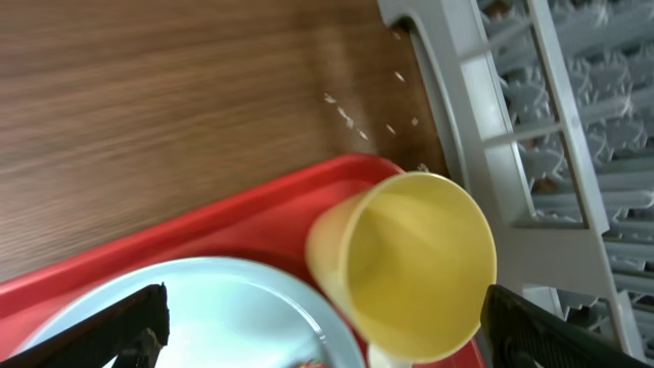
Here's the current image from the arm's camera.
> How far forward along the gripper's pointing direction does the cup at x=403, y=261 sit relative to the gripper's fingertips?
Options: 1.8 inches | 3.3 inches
3.3 inches
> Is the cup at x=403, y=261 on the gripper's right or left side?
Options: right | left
right
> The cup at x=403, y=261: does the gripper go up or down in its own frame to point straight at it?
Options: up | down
down
